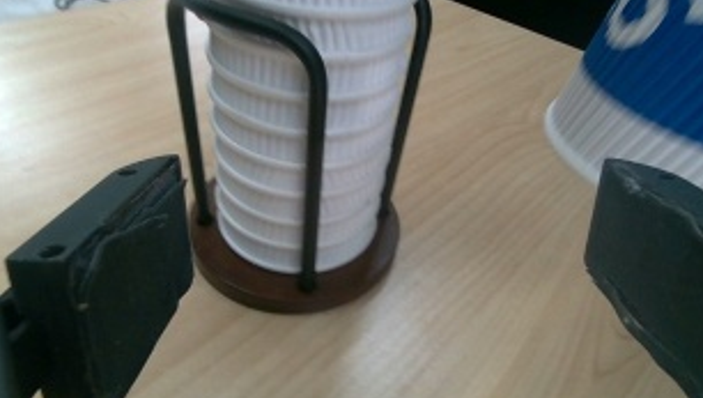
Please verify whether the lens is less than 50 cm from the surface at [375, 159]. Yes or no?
yes
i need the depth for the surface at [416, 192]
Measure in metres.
approximately 0.304 m
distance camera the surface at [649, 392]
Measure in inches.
approximately 8.5 in
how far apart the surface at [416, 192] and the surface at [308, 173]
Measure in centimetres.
approximately 13.4 cm
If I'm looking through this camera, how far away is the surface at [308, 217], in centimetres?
approximately 19.7 cm
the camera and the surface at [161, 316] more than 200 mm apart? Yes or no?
no
